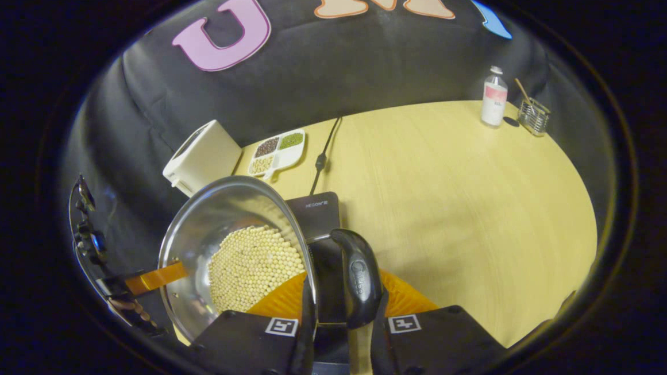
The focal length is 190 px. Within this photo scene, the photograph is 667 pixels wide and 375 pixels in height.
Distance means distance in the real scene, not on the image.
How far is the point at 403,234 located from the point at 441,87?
18.95 inches

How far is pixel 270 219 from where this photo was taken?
8.02 inches

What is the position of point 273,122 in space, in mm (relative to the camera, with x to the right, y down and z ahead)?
(-179, -219, 497)

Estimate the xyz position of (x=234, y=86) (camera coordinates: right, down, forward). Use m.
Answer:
(-0.264, -0.305, 0.365)

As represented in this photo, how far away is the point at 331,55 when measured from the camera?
32.7cm

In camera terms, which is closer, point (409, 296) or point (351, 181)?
point (409, 296)

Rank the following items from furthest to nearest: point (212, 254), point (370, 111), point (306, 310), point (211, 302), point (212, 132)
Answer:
point (370, 111)
point (212, 132)
point (212, 254)
point (211, 302)
point (306, 310)

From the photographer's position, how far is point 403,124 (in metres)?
0.41

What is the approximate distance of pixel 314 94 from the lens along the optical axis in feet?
1.41

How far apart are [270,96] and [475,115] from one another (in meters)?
0.57

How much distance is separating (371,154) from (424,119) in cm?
20.2

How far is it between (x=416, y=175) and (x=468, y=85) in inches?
16.88

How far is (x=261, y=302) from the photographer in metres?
0.08

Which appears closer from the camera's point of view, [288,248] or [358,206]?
[288,248]

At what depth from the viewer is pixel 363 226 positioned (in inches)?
10.81

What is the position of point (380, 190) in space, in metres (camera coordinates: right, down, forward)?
(0.080, 0.006, 0.308)

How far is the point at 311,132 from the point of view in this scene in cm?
49.7

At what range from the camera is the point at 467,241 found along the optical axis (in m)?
0.20

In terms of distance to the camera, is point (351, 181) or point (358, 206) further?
point (351, 181)

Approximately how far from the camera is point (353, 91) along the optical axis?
0.43m

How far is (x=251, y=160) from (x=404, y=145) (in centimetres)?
38.8

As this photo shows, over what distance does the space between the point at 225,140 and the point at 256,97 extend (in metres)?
0.17

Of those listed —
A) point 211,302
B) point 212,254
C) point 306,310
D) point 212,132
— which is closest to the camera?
point 306,310
